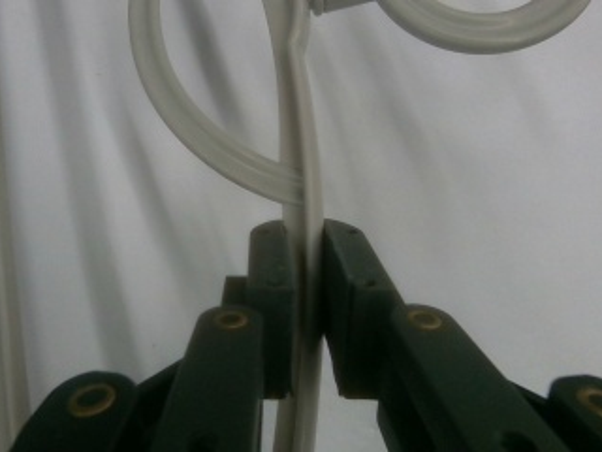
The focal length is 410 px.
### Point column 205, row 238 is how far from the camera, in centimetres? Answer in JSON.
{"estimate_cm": 15.8}

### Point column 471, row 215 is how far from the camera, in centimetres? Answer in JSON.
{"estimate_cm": 18.7}

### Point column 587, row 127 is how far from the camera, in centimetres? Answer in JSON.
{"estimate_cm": 21.1}

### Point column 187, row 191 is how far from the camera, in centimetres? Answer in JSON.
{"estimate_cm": 15.9}

